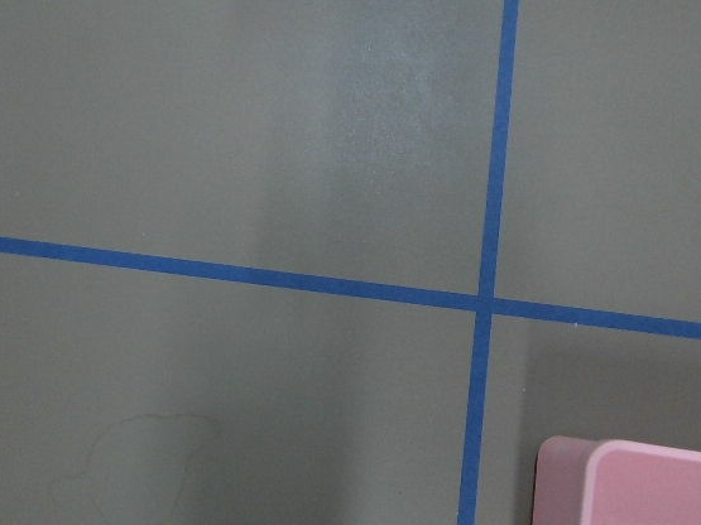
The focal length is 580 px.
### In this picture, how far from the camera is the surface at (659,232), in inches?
14.8 in

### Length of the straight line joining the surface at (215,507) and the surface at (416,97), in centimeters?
29.0 cm

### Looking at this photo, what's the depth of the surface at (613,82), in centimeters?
39.3 cm

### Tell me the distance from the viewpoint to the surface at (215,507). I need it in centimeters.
35.1 cm

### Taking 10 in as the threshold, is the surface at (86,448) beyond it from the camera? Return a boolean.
true

